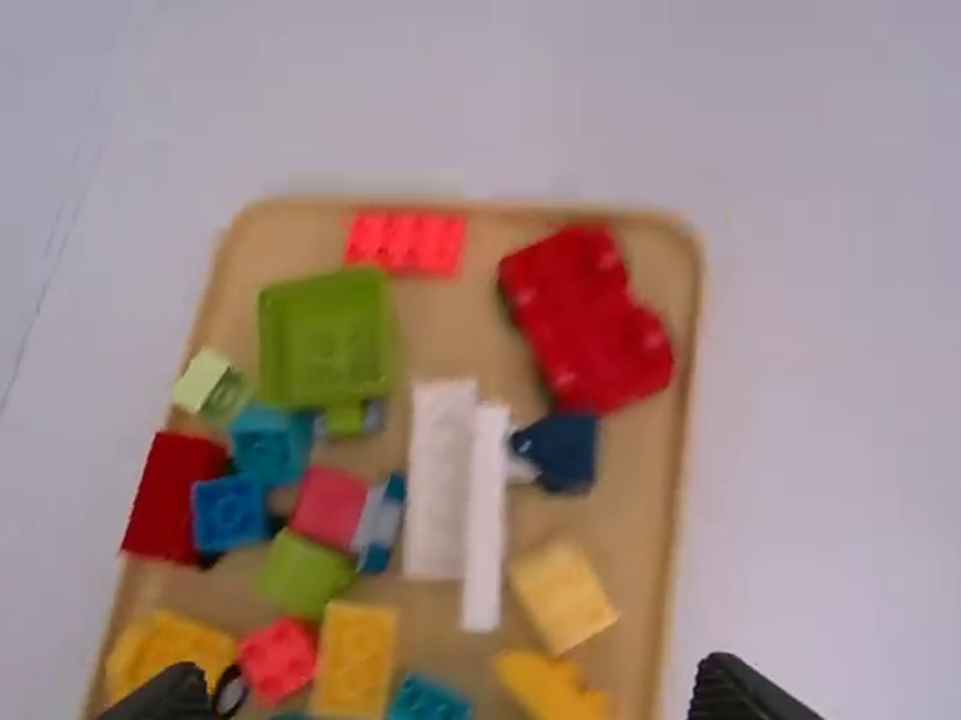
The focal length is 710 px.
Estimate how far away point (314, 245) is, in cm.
41.6
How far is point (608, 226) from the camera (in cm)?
38.2
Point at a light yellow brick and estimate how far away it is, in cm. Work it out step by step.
Pixel: (562, 598)
Edge pixels: (537, 551), (587, 638)
Span in pixels = √((587 − 537)² + (638 − 551)²) = 100 px
True span ≈ 4.5 cm
Depth = focal length × true span / span in pixels = 710 × 4.5 / 100 = 31.9 cm
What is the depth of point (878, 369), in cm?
33.4
